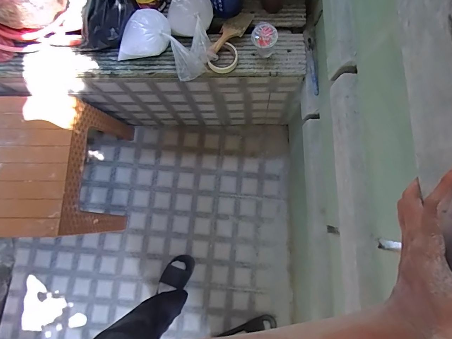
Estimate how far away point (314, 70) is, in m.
0.86
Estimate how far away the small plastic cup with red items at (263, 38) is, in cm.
82.1
